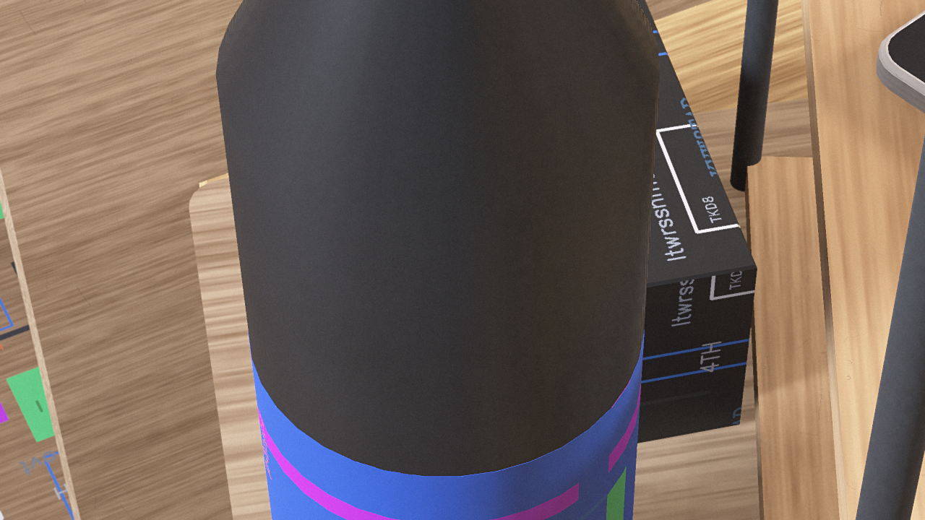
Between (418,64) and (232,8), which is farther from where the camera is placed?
(232,8)

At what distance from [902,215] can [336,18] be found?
0.518 feet

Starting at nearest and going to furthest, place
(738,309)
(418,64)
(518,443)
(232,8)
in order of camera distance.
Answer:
(418,64)
(518,443)
(738,309)
(232,8)

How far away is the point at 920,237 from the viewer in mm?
354

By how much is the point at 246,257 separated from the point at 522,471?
0.074 m

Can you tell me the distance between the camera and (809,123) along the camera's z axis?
78.1 centimetres

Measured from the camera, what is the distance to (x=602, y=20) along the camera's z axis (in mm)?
437

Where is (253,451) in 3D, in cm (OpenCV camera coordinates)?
(-6.2, 5.7, 68.9)

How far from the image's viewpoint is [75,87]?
111.5 centimetres

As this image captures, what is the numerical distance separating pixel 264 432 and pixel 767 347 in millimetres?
224

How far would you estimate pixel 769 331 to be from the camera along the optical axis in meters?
0.702

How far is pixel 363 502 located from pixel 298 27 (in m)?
0.118

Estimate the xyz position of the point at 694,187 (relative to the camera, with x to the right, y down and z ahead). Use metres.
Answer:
(0.066, -0.021, 0.662)

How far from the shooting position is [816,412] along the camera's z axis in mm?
680

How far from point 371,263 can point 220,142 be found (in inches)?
29.69

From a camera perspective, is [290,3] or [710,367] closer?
[290,3]

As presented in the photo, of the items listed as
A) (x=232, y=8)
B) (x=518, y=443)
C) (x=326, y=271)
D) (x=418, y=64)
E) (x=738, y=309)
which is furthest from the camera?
(x=232, y=8)

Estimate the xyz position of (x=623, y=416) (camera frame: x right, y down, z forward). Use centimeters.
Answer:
(3.5, 3.4, 50.8)

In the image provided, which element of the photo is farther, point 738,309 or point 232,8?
point 232,8

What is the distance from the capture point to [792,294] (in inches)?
28.04

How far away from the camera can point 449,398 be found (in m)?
0.468

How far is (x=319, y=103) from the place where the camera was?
1.407 ft
